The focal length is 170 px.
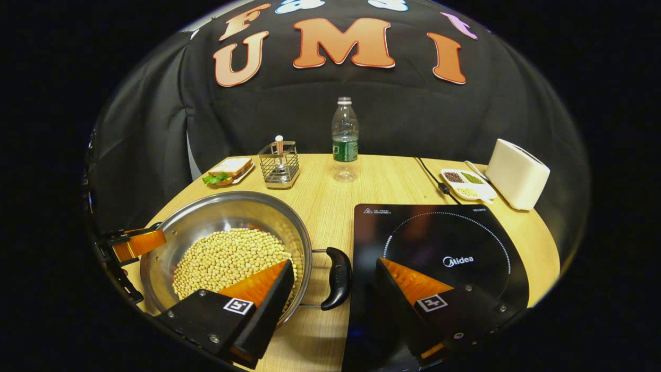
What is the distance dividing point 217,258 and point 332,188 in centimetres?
31.3

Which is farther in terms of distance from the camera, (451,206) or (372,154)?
(372,154)

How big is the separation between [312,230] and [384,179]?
27.9 cm

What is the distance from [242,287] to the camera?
8.5 cm

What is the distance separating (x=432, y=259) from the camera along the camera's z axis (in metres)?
0.17

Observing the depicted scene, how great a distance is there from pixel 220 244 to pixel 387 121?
0.65 metres

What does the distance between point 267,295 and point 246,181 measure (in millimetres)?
461

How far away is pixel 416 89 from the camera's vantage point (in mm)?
476

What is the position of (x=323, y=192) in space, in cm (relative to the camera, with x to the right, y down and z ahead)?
(-1.7, 1.8, 40.8)

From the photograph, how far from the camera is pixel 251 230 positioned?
0.892ft

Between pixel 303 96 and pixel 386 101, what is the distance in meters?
0.31

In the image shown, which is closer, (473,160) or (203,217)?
(203,217)

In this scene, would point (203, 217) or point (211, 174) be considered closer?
point (203, 217)

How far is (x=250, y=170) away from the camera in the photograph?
539 millimetres

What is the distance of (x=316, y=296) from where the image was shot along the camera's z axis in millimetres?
175

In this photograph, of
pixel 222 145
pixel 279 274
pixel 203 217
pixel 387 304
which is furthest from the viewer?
pixel 222 145

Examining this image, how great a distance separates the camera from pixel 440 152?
602 mm

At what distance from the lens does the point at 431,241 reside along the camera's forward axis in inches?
7.64

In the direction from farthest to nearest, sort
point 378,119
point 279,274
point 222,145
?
point 222,145 > point 378,119 > point 279,274

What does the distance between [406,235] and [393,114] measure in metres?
0.53

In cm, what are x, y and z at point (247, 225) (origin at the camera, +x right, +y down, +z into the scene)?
(-15.2, 8.1, 27.7)

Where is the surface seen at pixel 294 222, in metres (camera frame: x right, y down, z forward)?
(-0.046, 0.053, 0.213)

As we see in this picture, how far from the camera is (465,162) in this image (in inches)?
22.01
